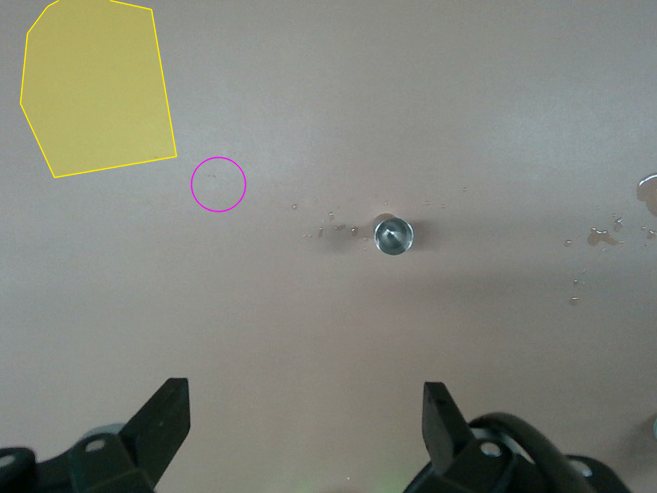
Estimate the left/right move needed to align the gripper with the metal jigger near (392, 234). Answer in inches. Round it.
Right 3 in.

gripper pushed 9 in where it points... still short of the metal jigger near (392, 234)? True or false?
True.

